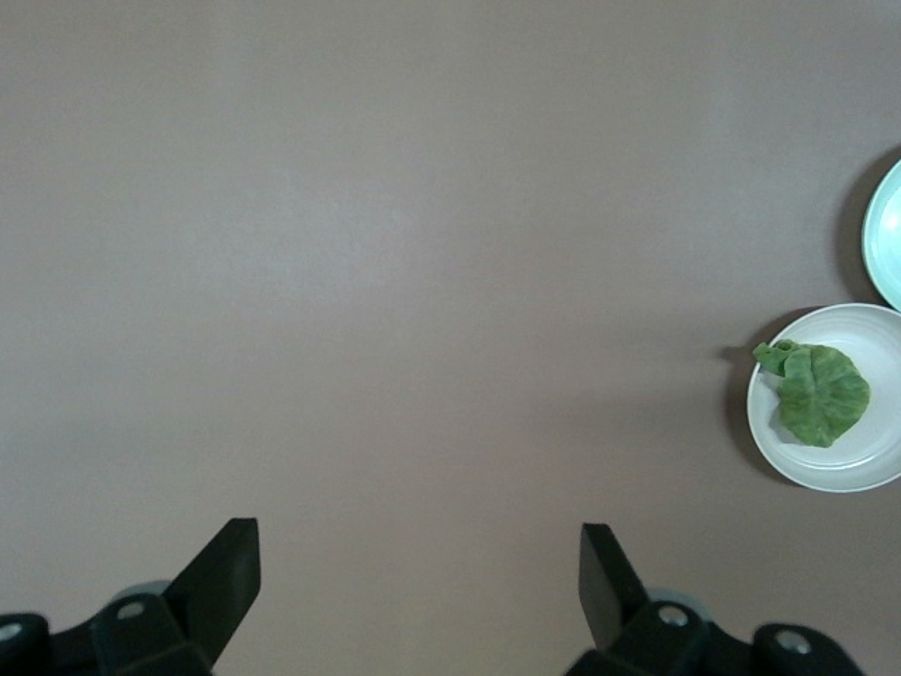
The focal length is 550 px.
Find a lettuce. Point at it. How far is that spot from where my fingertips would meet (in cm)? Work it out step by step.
Where the fingertips would meet: at (420, 550), depth ≈ 16.4 cm
Lettuce: at (818, 395), depth ≈ 55.5 cm
Forward = object depth - fingertip depth = 55.5 - 16.4 = 39.1 cm
Right of the fingertips ≈ 38.4 cm
Down from the fingertips ≈ -1.0 cm
Total distance = sqrt(forward^2 + right^2 + down^2) = sqrt(39.1^2 + 38.4^2 + (-1.0)^2) = 54.8 cm
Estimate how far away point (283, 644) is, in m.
0.659
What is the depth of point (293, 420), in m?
0.626
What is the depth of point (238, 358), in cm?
62.2
